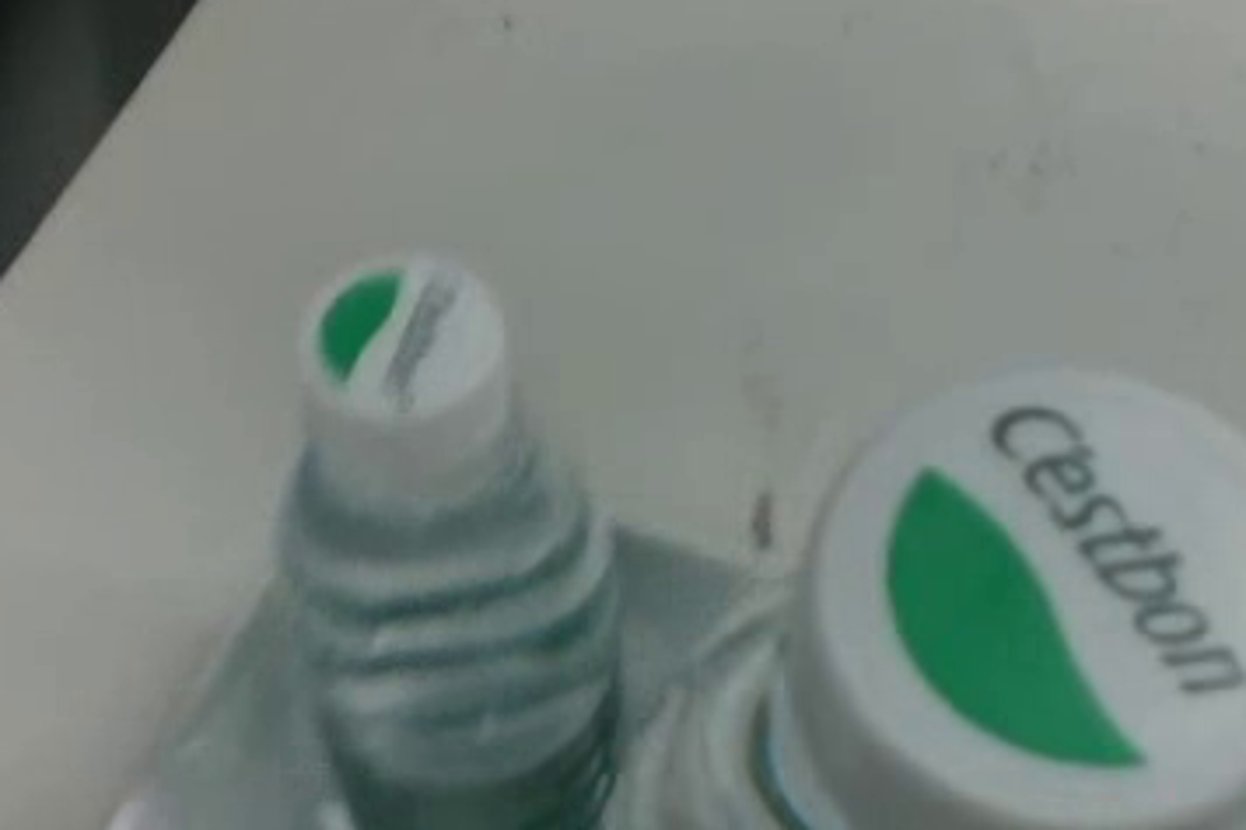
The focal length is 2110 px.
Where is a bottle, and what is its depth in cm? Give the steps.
Pixel: (446, 558)
Endpoints: (292, 612), (609, 555)
Apparent size = sqrt((609 - 292)**2 + (612 - 555)**2) = 322 px
True size ~ 5.5 cm
Distance from the camera = focal length * true size / apparent size = 2110 * 5.5 / 322 = 36.0 cm
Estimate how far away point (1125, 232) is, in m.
0.537
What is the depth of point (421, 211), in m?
0.555
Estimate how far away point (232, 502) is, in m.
0.513
